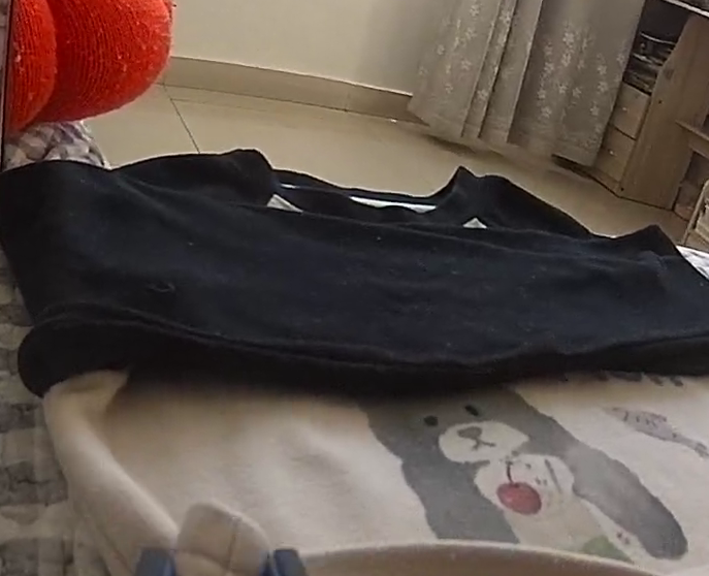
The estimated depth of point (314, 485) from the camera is 20.9 centimeters.
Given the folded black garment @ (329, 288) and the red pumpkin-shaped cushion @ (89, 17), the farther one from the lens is the red pumpkin-shaped cushion.
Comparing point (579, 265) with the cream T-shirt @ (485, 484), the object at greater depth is point (579, 265).
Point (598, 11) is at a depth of 231.1 centimeters.
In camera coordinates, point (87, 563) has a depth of 17.1 centimeters.
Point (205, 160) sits 37.1 centimeters from the camera.
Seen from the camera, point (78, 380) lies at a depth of 20.9 centimeters.
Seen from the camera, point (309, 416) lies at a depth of 23.7 centimeters.
